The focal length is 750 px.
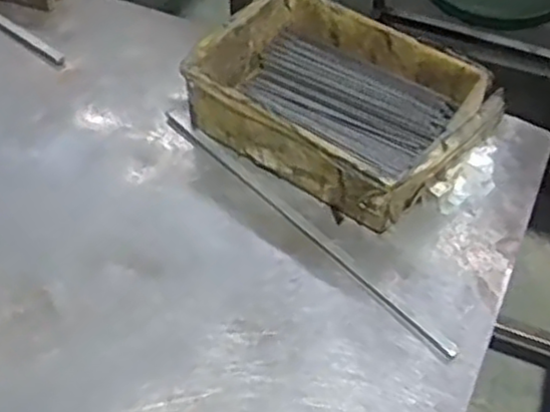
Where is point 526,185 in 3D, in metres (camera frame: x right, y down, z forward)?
(0.239, -0.019, 0.712)

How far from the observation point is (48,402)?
56.3 centimetres

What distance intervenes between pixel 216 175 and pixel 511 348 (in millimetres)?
856

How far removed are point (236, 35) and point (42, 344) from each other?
0.341 metres

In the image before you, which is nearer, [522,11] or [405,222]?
[405,222]

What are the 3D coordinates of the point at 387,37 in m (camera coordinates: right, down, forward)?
(0.109, -0.162, 0.725)

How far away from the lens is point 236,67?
29.85 inches

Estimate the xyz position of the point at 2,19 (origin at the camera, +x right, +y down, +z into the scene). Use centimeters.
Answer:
(-30.2, -20.7, 84.9)

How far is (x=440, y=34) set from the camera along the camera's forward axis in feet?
5.749

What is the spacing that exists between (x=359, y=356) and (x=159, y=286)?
6.90 inches

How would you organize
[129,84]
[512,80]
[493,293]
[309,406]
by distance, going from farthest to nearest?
[512,80] → [129,84] → [493,293] → [309,406]

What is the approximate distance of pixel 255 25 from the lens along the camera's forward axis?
2.489ft

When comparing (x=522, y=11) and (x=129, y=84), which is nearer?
(x=129, y=84)

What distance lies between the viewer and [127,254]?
0.646 metres

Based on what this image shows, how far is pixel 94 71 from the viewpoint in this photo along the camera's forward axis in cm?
79.7

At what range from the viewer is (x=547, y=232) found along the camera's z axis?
5.064 feet

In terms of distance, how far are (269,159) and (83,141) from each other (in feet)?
0.609

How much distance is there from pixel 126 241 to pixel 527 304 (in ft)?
3.528

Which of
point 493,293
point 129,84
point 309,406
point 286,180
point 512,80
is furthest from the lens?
point 512,80

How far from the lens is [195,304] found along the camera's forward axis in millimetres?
618

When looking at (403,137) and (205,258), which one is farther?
(403,137)

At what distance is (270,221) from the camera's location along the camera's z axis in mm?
668

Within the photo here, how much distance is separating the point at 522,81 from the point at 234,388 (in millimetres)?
1463
